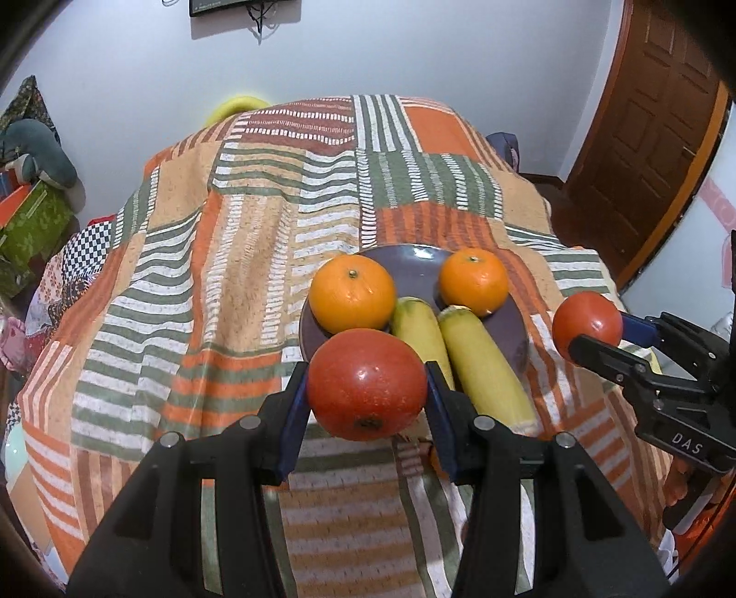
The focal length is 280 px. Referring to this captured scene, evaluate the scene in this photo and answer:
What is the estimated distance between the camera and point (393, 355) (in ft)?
0.321

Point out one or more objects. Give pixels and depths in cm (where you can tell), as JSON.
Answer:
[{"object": "striped cloth", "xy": [258, 258], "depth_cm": 26.1}, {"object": "dark purple plate", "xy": [414, 262], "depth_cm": 27.9}, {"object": "wooden door", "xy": [653, 138]}, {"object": "red tomato", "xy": [367, 384], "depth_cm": 8.9}]

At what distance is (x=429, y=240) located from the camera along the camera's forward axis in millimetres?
319

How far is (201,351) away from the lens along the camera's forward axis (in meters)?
0.194

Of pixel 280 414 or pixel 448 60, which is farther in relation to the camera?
pixel 448 60

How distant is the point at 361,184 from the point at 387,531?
0.366 metres

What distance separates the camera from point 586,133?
49.93 inches

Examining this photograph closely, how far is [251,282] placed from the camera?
0.251 metres

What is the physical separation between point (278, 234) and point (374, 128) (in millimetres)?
265

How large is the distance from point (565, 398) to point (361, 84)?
4.051ft

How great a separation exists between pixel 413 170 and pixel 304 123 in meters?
0.201

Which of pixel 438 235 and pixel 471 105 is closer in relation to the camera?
pixel 438 235

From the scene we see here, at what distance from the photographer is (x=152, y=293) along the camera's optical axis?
0.787 ft

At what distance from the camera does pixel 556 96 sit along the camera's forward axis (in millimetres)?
1098

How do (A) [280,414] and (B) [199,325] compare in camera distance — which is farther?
(B) [199,325]

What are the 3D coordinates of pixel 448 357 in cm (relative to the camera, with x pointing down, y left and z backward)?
(4.5, -5.8, -20.0)

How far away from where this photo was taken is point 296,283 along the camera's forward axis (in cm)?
26.6

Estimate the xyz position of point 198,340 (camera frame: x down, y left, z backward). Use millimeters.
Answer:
(37, 147, -210)
